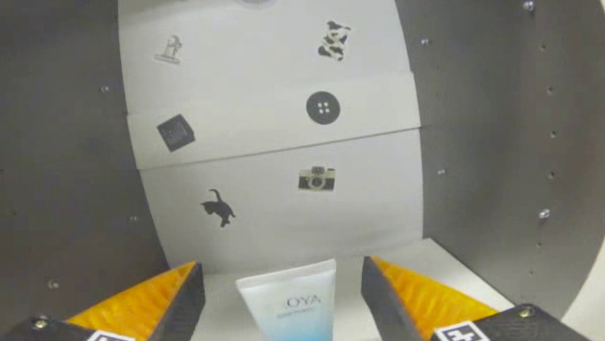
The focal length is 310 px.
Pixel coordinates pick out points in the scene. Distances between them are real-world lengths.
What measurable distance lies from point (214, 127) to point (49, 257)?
22.9 centimetres

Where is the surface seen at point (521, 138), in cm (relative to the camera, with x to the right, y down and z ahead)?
(16.5, -2.2, 19.3)

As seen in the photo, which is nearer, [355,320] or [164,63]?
[355,320]

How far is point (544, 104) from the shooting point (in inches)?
6.37

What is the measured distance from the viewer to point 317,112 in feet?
1.118

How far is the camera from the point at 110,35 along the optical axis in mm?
279

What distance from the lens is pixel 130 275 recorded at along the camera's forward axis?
0.267 meters

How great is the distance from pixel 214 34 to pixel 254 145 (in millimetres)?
154

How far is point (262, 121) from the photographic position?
336 mm

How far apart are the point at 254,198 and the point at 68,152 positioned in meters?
0.205

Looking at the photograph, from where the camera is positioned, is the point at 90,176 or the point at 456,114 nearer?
the point at 90,176

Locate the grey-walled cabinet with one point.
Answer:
[6,102]

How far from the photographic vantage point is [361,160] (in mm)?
356

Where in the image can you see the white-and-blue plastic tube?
(296,329)

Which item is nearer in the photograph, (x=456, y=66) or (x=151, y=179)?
(x=456, y=66)

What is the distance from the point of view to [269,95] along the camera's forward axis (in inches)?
13.09

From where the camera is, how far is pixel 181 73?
12.52 inches

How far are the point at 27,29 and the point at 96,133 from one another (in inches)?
5.35

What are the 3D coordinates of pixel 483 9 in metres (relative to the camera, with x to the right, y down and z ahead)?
(0.148, -0.141, 0.188)
